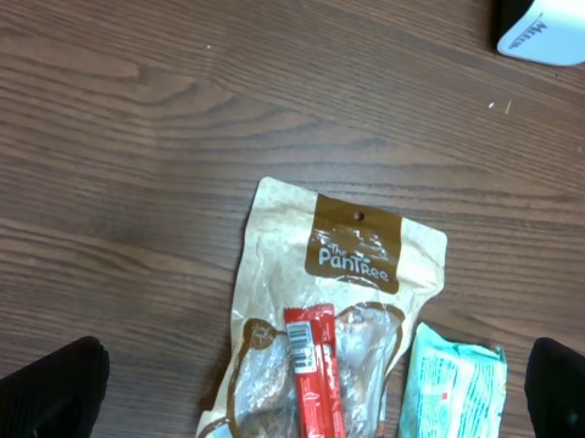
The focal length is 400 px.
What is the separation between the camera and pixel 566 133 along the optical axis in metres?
0.338

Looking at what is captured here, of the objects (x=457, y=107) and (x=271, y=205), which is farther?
(x=457, y=107)

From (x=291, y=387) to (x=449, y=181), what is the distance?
199 mm

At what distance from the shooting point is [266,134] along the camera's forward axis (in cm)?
29.0

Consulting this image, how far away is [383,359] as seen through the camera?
0.281 meters

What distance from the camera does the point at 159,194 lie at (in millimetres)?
276

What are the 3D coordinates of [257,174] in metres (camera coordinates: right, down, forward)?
(-0.025, -0.032, 0.288)

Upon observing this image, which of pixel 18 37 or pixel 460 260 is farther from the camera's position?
pixel 460 260

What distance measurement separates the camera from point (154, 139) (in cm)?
27.7

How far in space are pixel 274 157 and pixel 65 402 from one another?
23.3 centimetres

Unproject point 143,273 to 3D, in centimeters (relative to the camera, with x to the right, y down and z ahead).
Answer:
(-10.1, 3.7, 27.3)

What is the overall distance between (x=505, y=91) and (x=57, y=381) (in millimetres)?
366

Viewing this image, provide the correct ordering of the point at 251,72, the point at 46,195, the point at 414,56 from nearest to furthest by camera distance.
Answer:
the point at 46,195, the point at 251,72, the point at 414,56

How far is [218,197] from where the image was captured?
28.3 cm

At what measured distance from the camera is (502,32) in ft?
1.020

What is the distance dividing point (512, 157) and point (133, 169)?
301mm

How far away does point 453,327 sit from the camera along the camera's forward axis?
31.2 cm
